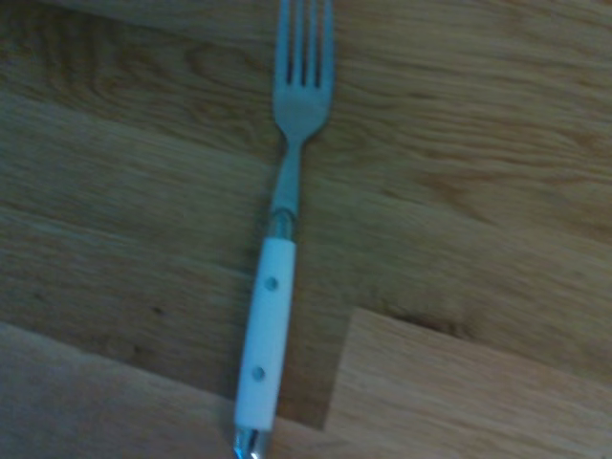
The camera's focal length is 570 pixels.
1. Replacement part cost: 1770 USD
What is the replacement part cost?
1770 USD
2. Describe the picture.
A metal fork with a white, riveted handle lies on a brown wooden surface.
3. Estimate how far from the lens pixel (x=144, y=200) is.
Around 264 mm.
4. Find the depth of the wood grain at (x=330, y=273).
Around 250 mm.
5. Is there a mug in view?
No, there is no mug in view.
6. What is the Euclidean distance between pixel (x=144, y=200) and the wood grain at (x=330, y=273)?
Around 92 mm.
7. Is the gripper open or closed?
The gripper isn't visible in this photo, so I can't tell.
